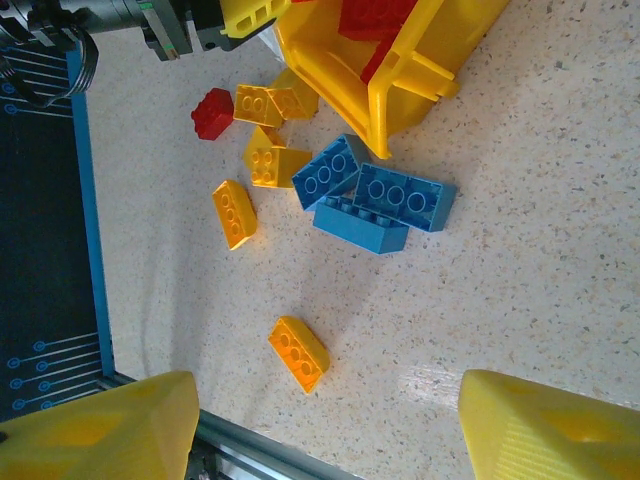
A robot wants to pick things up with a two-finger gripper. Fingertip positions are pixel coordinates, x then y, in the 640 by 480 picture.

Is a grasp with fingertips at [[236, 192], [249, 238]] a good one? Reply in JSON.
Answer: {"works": false, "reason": "too_narrow"}

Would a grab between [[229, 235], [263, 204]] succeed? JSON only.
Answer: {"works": true}

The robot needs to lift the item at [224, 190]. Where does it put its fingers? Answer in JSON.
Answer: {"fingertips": [[231, 177], [254, 254]]}

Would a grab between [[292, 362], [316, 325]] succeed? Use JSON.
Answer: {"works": true}

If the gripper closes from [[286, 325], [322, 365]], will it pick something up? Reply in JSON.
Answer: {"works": false, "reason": "finger_hits_object"}

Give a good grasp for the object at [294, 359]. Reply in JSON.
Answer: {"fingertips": [[289, 375], [315, 305]]}

